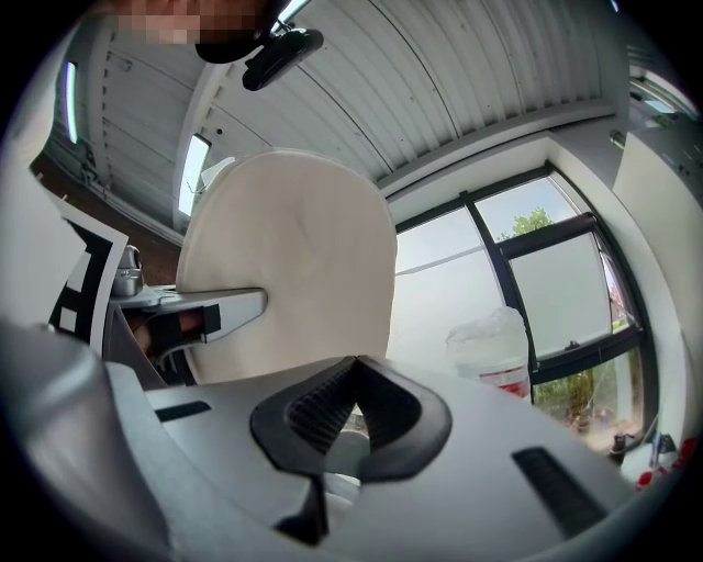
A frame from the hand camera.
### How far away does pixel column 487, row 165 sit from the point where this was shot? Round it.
101 centimetres

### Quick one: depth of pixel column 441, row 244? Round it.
137 centimetres

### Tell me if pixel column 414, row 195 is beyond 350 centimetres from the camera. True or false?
false

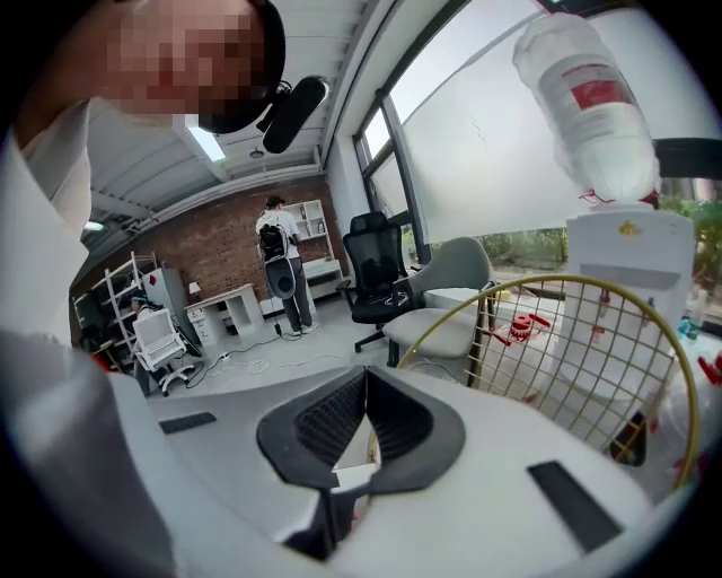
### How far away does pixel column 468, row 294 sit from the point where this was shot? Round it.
103 centimetres

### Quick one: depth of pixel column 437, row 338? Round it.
62 centimetres

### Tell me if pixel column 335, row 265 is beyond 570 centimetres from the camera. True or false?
false

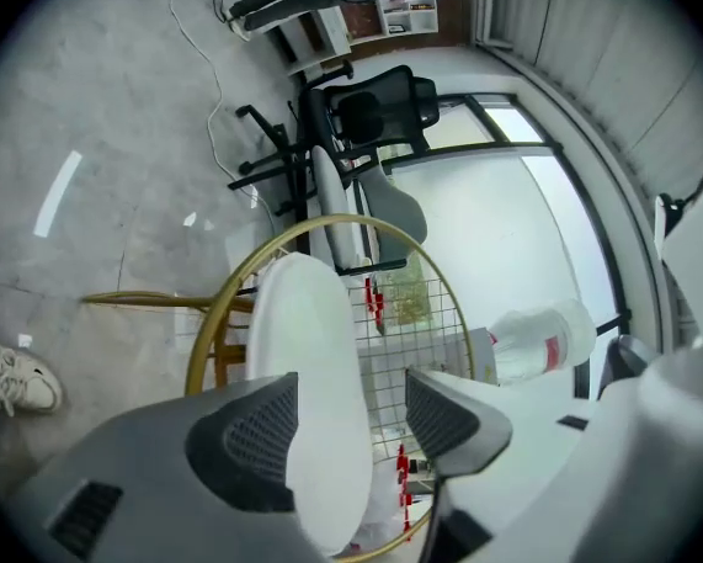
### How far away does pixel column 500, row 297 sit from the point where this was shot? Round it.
109 centimetres

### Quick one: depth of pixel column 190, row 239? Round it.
48 centimetres

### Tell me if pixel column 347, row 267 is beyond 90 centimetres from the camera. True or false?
false

